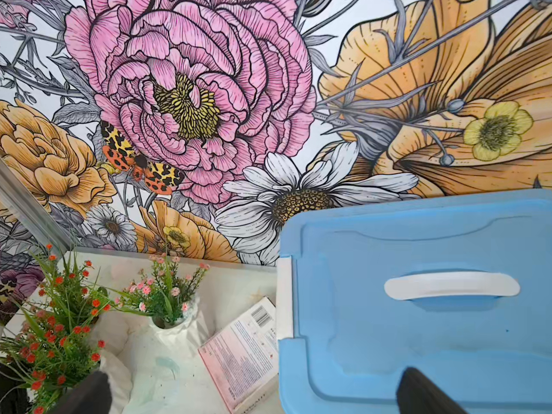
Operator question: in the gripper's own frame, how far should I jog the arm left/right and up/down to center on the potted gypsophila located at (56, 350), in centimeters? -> Move 25.4 cm left and 22.2 cm down.
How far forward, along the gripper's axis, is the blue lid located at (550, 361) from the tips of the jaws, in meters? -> The blue lid located at (550, 361): 0.090 m.
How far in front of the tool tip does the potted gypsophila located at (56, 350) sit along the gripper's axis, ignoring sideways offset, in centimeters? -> 19.8 cm in the pointing direction.
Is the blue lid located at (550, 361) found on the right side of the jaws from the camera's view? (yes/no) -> Yes.
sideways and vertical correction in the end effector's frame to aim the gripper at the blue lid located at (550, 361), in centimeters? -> Shift 22.8 cm right and 10.0 cm down.
